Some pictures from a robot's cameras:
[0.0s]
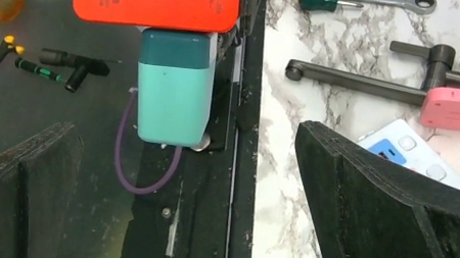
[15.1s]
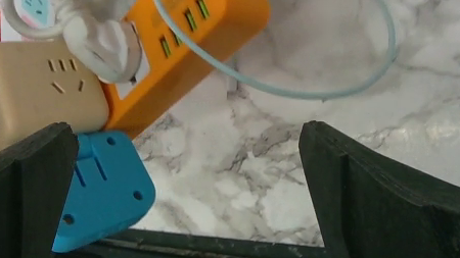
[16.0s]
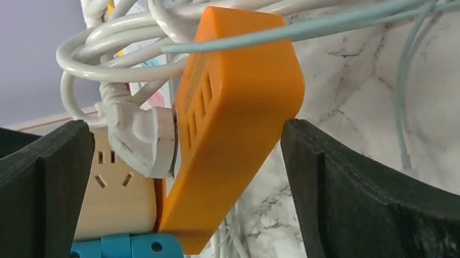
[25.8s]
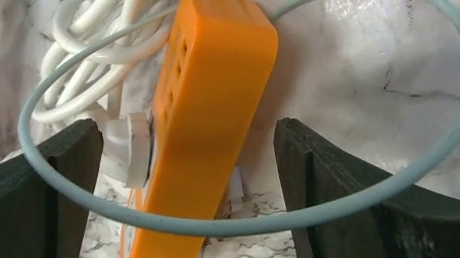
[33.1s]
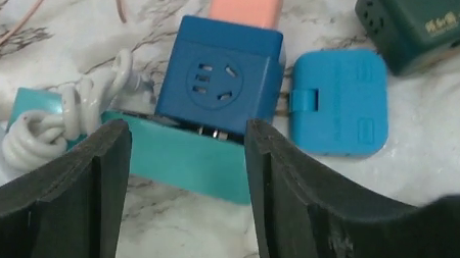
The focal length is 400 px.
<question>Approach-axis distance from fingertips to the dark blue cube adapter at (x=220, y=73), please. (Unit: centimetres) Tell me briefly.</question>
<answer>About 5.9 cm along the axis.</answer>
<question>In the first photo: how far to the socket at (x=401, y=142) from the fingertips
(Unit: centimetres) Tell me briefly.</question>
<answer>About 37.7 cm from the socket at (x=401, y=142).</answer>
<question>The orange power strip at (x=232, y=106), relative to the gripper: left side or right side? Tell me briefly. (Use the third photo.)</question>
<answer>Right, as far as I can tell.</answer>
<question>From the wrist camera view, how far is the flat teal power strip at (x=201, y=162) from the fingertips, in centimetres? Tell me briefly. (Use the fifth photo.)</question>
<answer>About 7.2 cm from the flat teal power strip at (x=201, y=162).</answer>
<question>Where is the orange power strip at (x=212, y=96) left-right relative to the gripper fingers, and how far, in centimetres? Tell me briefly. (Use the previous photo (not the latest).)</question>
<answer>0.9 cm to the right, roughly.</answer>
